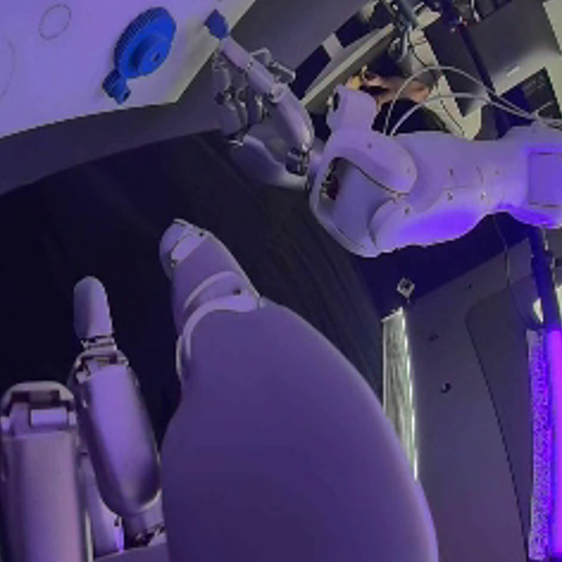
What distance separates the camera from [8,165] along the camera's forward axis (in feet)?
0.69

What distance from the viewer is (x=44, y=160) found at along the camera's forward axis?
0.26m

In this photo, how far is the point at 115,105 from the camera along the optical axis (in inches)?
11.54

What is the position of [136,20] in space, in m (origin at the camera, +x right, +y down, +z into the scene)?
(-0.099, -0.174, 0.215)

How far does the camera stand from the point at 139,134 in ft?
1.35

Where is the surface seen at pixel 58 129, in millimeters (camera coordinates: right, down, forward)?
(-197, -126, 244)

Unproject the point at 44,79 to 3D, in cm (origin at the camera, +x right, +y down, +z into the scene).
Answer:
(-15.9, -12.9, 17.7)

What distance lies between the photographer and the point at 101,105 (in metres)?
0.27

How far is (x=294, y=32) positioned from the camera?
1.706 feet

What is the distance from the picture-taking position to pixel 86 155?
1.078 feet

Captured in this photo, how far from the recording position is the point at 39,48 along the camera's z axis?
15.2 cm

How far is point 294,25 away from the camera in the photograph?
488 mm
